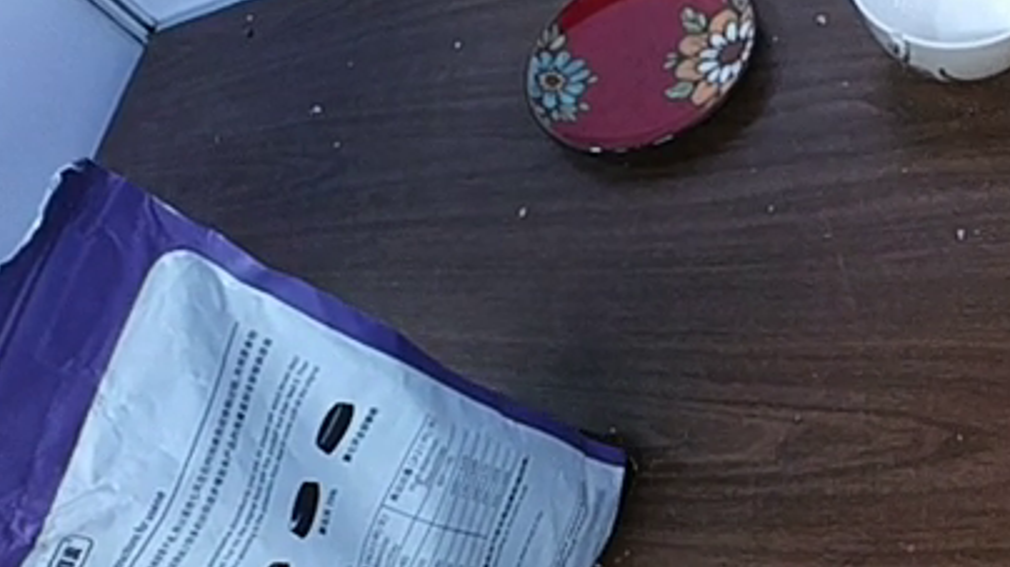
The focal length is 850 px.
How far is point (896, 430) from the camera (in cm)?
37.7
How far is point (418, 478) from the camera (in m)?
0.290
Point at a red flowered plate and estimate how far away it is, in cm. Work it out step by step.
Pixel: (641, 53)
Opposite edges: (530, 111), (751, 1)
Apparent size = √((751 - 530)² + (111 - 1)²) = 247 px
Physical size ≈ 16.0 cm
Depth = focal length × physical size / apparent size = 850 × 16.0 / 247 = 55.1 cm
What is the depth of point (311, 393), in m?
0.256
